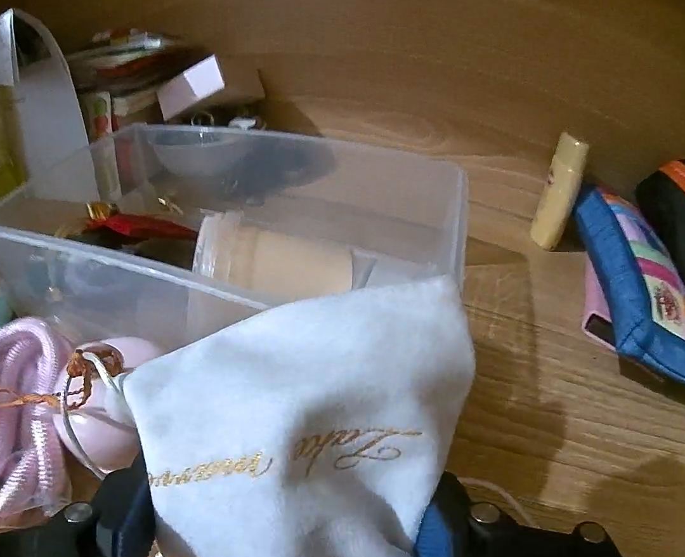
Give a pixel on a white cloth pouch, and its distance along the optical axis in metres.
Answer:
(304,431), 0.079 metres

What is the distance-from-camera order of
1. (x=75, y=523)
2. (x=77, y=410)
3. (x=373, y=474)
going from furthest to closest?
(x=77, y=410) > (x=373, y=474) > (x=75, y=523)

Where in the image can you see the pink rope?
(0, 424)

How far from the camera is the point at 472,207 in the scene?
359 mm

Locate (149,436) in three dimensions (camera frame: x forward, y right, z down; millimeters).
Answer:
(79, -46, 37)

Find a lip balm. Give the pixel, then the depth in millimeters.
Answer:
(561, 190), 279 millimeters

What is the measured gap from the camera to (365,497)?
0.079 m

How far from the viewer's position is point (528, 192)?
340 millimetres

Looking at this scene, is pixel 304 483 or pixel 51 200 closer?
pixel 304 483

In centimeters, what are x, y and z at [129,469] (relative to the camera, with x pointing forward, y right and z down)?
(7.8, -5.2, 4.7)

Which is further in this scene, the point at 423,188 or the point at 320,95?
the point at 320,95

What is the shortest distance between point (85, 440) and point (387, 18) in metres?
0.364

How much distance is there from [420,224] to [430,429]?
18.3cm

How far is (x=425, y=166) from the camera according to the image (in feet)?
0.761

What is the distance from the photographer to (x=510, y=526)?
6.8cm

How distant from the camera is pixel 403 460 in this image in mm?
84

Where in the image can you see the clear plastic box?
[222, 221]

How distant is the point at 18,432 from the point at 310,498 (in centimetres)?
14.5

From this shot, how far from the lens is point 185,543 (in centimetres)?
6.8

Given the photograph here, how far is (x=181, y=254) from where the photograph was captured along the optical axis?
0.739 ft

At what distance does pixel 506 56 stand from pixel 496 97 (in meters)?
0.040

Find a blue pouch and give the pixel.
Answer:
[647, 297]
